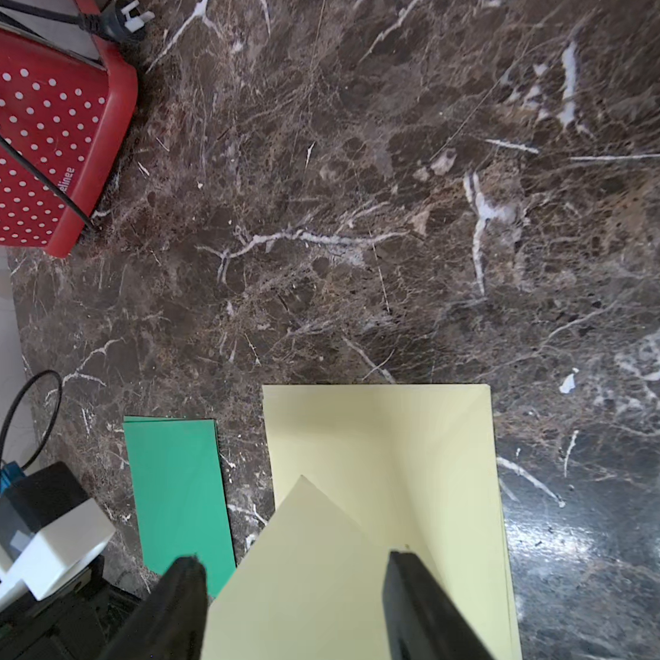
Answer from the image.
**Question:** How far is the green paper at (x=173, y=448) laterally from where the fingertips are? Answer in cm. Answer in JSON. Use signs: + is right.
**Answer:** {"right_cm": -14.8}

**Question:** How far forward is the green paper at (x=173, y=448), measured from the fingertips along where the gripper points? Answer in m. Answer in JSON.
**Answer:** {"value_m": 0.311}

